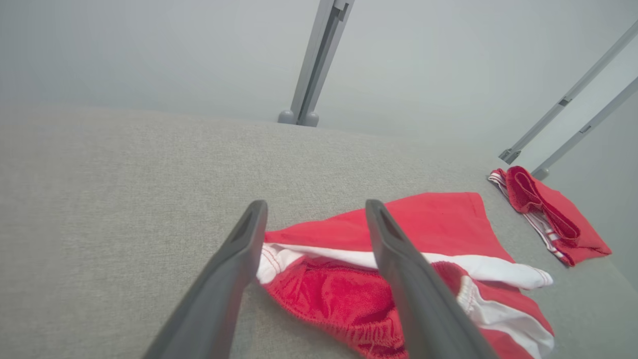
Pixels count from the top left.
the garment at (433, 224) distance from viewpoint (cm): 25.5
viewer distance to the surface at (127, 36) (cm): 46.1
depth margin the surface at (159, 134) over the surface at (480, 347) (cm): 22.3
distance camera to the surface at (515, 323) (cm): 17.4
